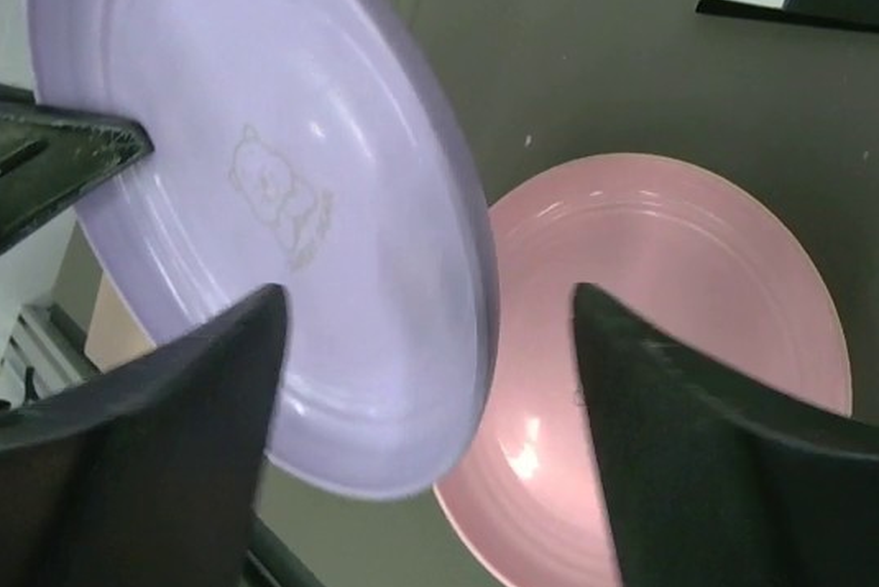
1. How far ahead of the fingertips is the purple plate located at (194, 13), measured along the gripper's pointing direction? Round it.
9 centimetres.
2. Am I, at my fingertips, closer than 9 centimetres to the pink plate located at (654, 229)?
No.
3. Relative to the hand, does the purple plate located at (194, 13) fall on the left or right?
Left.
